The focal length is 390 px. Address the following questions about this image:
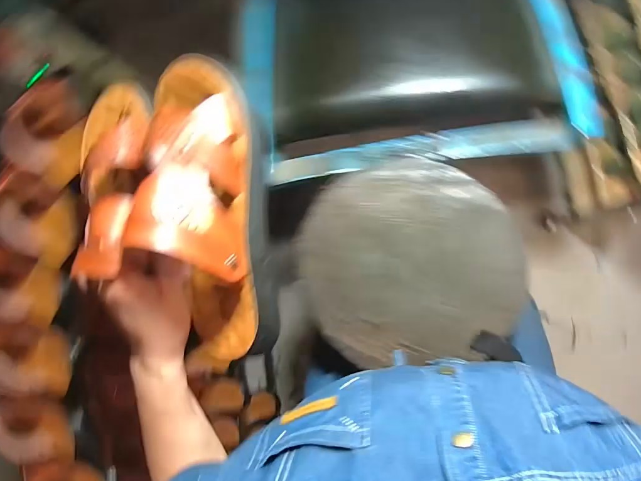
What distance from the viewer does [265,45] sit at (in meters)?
0.645

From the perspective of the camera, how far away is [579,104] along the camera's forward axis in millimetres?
524

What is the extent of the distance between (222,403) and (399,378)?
729 mm

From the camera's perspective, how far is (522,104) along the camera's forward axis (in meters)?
0.568

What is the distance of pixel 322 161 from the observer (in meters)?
0.652

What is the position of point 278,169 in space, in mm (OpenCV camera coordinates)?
(-74, -121, 656)

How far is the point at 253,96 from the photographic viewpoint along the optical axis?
2.077ft

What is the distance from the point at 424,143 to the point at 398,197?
114 millimetres

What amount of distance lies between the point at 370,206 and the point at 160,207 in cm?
39.4

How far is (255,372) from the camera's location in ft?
4.360

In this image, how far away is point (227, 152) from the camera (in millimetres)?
305

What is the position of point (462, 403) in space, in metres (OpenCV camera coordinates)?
(0.107, 0.129, 0.268)

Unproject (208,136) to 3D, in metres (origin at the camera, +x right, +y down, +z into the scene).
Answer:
(-0.091, -0.081, 0.290)

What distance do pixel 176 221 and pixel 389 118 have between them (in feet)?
1.504

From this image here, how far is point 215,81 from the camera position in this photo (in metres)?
0.302

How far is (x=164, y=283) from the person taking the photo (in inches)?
12.26
